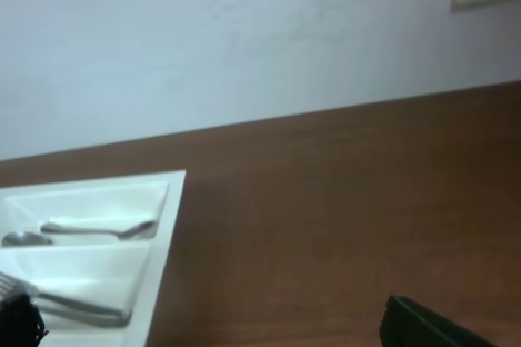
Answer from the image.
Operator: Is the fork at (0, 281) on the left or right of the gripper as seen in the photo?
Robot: left
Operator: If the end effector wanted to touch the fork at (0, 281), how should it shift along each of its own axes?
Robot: 25.5 cm left, 22.4 cm down, 27.2 cm forward
